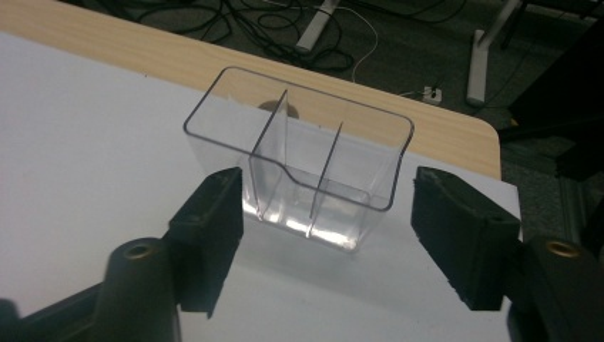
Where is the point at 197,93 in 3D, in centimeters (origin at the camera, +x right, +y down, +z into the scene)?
(-11.1, -8.2, 32.8)

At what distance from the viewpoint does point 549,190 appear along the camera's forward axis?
104.1 centimetres

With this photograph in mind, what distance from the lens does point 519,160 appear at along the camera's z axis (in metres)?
1.10

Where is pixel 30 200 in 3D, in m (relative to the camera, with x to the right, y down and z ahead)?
(-0.224, 0.025, 0.254)

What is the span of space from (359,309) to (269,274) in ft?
0.23

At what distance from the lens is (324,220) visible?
0.21 metres

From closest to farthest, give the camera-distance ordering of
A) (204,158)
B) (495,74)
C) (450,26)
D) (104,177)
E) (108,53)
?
1. (204,158)
2. (104,177)
3. (108,53)
4. (495,74)
5. (450,26)

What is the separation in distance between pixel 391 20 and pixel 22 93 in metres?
1.54

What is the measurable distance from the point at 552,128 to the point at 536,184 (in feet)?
0.62

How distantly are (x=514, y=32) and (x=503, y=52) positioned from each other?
0.20 metres

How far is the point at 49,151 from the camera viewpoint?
28.0 cm

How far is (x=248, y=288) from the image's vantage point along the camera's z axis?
0.754 feet

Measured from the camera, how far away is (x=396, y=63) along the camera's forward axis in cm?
134.9

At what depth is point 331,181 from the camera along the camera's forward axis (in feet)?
0.91

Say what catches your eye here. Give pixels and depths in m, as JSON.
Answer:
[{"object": "organizer", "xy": [299, 143], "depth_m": 0.252}]

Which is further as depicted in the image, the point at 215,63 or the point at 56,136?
the point at 215,63

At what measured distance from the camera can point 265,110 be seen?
0.23 meters

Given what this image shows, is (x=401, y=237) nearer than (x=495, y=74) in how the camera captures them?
Yes
